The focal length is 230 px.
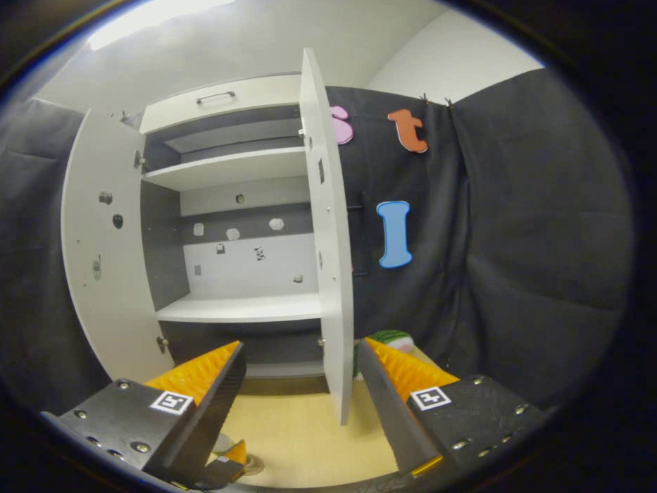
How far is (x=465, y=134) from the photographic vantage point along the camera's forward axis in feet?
2.957

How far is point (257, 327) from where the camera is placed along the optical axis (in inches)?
33.47

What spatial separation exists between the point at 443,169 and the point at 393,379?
1.129m

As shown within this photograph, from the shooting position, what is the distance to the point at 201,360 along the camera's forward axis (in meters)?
0.101

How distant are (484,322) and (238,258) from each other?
3.924ft

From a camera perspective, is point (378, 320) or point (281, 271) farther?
point (378, 320)

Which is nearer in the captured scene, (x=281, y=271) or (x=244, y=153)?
(x=244, y=153)

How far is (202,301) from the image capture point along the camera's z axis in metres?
0.672

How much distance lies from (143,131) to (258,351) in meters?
0.966

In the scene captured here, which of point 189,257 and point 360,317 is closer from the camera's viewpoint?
point 189,257

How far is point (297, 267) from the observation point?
798 mm

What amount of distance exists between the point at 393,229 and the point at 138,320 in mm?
980

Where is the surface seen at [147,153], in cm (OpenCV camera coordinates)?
(-52.1, -32.2, 45.2)

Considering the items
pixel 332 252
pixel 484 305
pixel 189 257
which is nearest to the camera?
pixel 332 252

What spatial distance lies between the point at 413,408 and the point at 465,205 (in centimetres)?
116.4

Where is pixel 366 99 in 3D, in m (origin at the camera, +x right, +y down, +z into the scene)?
(0.214, -0.805, 0.870)

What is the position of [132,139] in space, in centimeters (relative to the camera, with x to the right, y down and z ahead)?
(-51.2, -34.2, 36.3)

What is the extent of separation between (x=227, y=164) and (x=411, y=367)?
61.5cm

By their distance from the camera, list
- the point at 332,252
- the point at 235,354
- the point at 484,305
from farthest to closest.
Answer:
the point at 484,305
the point at 332,252
the point at 235,354

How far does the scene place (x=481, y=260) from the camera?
36.37 inches

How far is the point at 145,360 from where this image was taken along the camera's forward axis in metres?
0.363

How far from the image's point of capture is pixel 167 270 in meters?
0.584

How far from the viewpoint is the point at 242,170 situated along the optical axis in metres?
0.598
